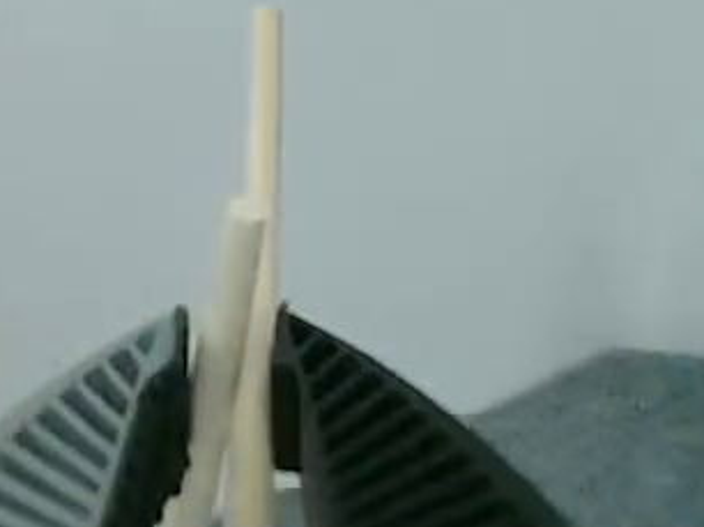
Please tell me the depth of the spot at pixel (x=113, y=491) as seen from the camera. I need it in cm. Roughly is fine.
roughly 10 cm
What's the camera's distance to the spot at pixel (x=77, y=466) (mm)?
roughly 97 mm
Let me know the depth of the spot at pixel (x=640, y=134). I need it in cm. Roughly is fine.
roughly 68 cm
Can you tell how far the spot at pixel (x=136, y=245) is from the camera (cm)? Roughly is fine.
roughly 48 cm
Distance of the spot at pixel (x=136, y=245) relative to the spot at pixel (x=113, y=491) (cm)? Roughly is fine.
roughly 40 cm
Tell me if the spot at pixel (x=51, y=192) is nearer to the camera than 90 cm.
yes
